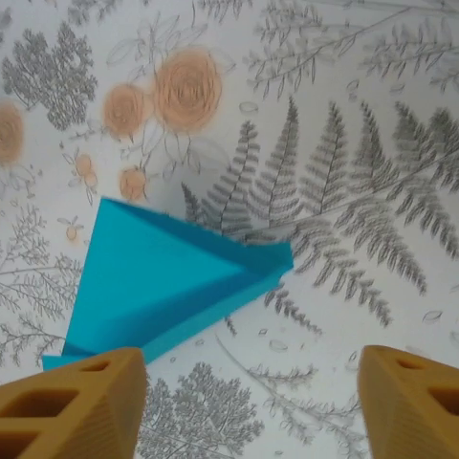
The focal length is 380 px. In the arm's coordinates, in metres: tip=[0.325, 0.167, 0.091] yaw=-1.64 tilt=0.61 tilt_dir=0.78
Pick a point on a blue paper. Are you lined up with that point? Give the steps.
Blue paper: at (163, 277)
Spot straight below the gripper: (335, 296)
Error right in the picture: about -0.061 m
Error up in the picture: about 0.010 m
Picture right, in the arm's axes = (cos(yaw), sin(yaw)) = (cos(-1.64), sin(-1.64)) = (-0.069, -0.998)
Picture up, in the arm's axes = (-sin(yaw), cos(yaw)) = (0.998, -0.069)
Move = error right * picture right + error up * picture up = -0.061 * (-0.069, -0.998) + 0.010 * (0.998, -0.069) = (0.014, 0.060) m
Goal = tip + move = (0.325, 0.167) + (0.014, 0.060) = (0.339, 0.227) m
Distance to move = sqrt(0.014^2 + 0.060^2) = 0.062 m
Lined up (within 0.02 m)? 0.062 >= 0.02, so no
